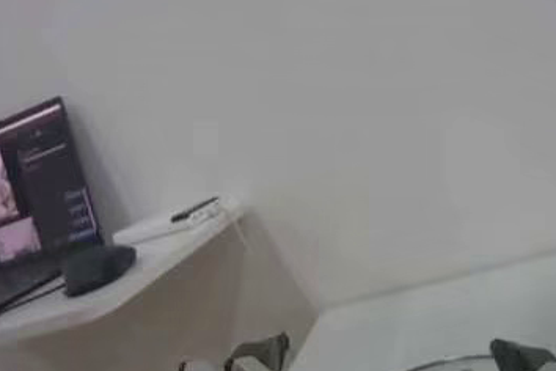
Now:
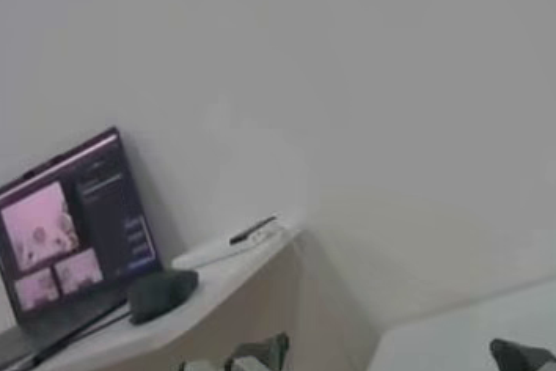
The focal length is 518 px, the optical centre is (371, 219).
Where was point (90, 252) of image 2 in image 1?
[28, 221]
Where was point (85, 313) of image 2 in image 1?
[20, 282]
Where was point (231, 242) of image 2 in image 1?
[172, 220]
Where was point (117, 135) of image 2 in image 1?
[61, 105]
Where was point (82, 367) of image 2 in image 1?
[14, 336]
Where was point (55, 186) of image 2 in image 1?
out of view
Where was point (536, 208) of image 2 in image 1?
[466, 204]
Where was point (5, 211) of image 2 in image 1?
out of view
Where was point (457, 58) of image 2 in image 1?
[400, 58]
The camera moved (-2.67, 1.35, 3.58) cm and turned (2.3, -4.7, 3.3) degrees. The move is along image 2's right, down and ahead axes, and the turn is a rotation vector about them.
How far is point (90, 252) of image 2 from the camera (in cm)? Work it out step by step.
In image 1: (28, 221)
Lens distortion: small
With the camera's turn undone = (28, 221) rotated by (-2.3, 4.7, -3.3) degrees = (87, 259)
Disparity in y = 259 − 252 = 7 px, too small to triangulate
Depth ≈ 87.9 cm
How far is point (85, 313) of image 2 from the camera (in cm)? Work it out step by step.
In image 1: (20, 282)
Lens distortion: small
With the camera's turn undone = (20, 282) rotated by (-2.3, 4.7, -3.3) degrees = (81, 318)
Disparity in y = 318 − 313 = 5 px, too small to triangulate
Depth ≈ 71.6 cm
